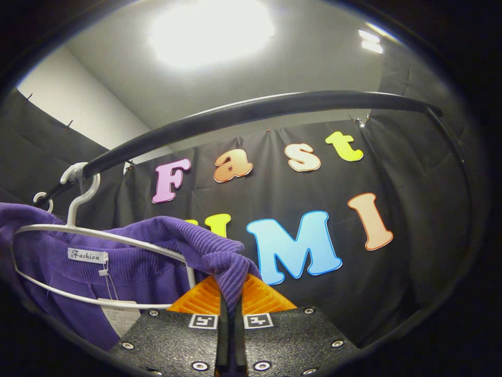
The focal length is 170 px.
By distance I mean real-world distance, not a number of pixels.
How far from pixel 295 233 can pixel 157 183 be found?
0.920 metres

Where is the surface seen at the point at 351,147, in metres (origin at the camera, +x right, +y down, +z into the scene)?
(0.625, -0.284, 0.868)

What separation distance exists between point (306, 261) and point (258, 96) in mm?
2318

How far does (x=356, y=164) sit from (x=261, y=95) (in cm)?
186.0

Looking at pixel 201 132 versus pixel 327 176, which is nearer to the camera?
pixel 201 132

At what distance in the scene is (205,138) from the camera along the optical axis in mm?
2664

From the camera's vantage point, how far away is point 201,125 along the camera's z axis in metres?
0.106

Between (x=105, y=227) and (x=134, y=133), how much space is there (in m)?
1.988

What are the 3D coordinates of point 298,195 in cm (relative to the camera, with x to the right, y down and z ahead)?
(21.7, 3.5, 74.5)

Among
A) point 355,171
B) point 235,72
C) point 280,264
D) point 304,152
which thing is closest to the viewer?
point 280,264

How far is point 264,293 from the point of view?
9.5 centimetres

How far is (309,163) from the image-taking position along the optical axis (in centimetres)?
85.9

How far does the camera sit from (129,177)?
41.87 inches

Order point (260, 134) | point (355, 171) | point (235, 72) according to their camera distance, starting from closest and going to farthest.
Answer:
point (355, 171) → point (260, 134) → point (235, 72)

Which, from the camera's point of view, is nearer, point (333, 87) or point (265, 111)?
point (265, 111)

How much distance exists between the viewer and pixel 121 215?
0.844 meters

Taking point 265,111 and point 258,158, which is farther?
point 258,158

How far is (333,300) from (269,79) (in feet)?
8.150

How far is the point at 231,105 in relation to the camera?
10.3cm

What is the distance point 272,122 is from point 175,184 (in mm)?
2026

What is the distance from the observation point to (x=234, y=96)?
2006mm

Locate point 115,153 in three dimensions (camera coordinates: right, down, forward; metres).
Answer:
(-0.119, -0.038, 0.111)

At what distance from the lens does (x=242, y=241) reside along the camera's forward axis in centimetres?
66.8
